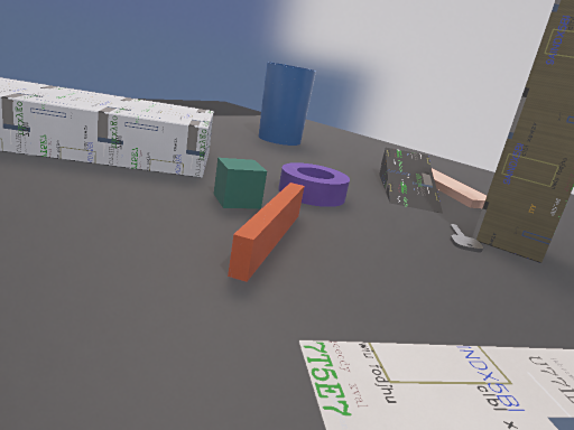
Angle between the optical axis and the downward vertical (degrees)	70
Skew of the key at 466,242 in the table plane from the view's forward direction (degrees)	2
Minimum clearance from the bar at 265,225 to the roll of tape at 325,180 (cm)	3.1
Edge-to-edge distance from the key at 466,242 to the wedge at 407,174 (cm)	3.2
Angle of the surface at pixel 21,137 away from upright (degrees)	0
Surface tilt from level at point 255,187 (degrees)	90
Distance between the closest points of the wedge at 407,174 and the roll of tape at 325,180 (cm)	4.3
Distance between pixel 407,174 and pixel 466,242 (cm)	13.2
